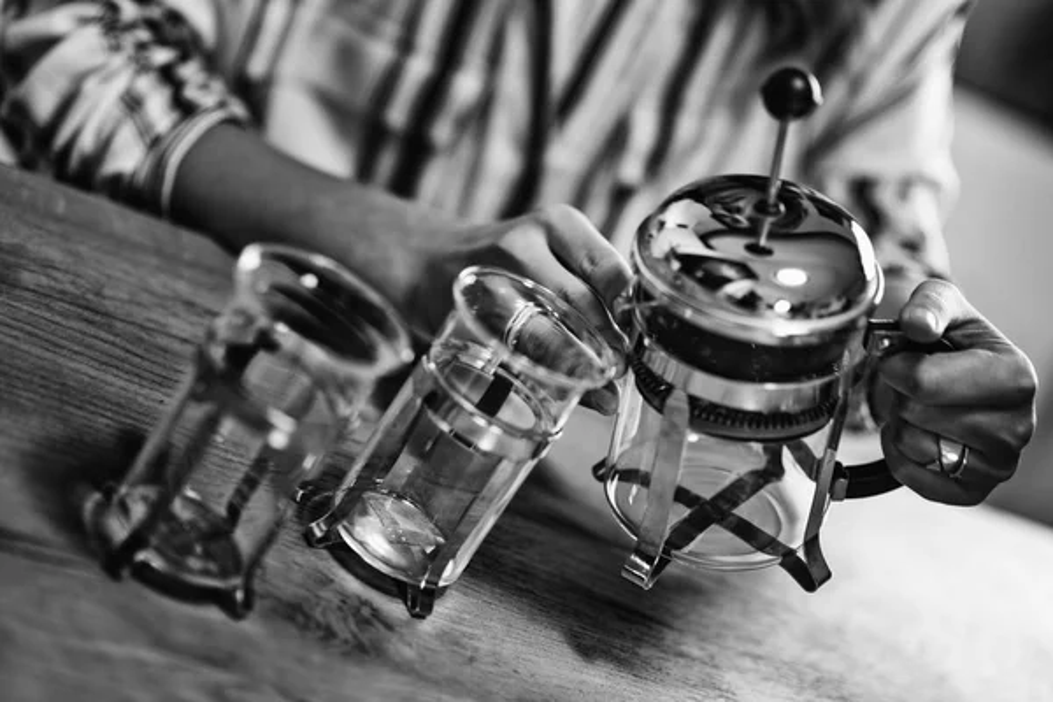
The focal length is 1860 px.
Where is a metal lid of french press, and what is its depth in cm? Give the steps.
Pixel: (760, 248)
Endpoints: (637, 269), (862, 230)
Span in pixels = sqrt((862 - 637)^2 + (269 - 230)^2) = 228 px
Actual span ≈ 9.2 cm
Distance from the camera = focal length * actual span / span in pixels = 1860 * 9.2 / 228 = 75.1 cm
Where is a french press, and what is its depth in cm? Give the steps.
Pixel: (744, 371)
Endpoints: (713, 567), (790, 69)
Span in pixels = sqrt((790 - 713)^2 + (567 - 69)^2) = 504 px
Actual span ≈ 20.8 cm
Distance from the camera = focal length * actual span / span in pixels = 1860 * 20.8 / 504 = 76.8 cm
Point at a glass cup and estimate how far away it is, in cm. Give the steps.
Pixel: (250, 425)
Endpoints: (148, 580), (348, 274)
Span in pixels = sqrt((348 - 148)^2 + (580 - 274)^2) = 366 px
Actual span ≈ 13.6 cm
Distance from the camera = focal length * actual span / span in pixels = 1860 * 13.6 / 366 = 69.1 cm
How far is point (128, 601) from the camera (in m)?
0.678
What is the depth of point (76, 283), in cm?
87.5
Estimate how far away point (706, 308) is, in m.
0.729
